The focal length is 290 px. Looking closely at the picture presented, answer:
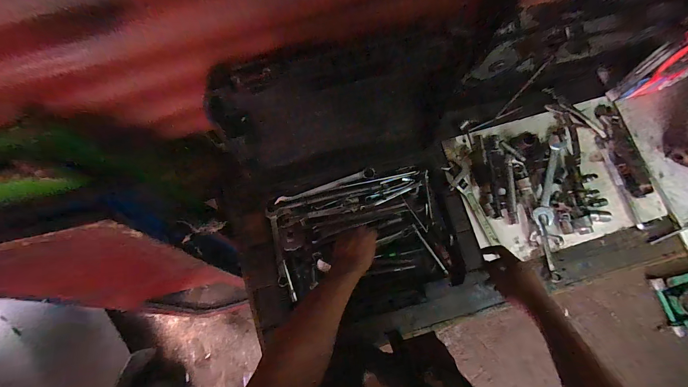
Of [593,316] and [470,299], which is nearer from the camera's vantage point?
[470,299]

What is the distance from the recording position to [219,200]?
70.6 cm

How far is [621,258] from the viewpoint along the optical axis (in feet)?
2.516

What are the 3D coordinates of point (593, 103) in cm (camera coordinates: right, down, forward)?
(69.5, -25.0, 81.9)

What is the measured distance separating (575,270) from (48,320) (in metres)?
1.468

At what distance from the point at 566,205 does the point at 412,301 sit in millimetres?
462

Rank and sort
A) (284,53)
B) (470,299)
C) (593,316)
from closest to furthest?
(284,53), (470,299), (593,316)

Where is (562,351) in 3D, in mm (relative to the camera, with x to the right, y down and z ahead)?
(306, 221, 413)

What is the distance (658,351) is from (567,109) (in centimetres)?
134.8

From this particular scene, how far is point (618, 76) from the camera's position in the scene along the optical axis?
0.787 meters

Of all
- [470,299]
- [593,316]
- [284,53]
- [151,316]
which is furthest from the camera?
[593,316]

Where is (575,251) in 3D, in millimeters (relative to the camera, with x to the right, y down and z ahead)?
(584, 146, 745)

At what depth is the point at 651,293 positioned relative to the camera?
1336 millimetres

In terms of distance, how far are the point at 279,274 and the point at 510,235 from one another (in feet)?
1.895

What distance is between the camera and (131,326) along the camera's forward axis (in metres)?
1.183

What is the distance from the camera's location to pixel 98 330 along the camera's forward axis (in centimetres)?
102.7

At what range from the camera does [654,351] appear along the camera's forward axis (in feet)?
4.356

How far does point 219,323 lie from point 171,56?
3.840 ft

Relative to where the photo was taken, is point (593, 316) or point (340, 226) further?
point (593, 316)

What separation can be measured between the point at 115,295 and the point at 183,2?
1.110 m

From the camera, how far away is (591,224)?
739mm

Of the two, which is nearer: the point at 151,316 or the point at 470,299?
the point at 470,299

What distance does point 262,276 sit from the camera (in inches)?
27.52
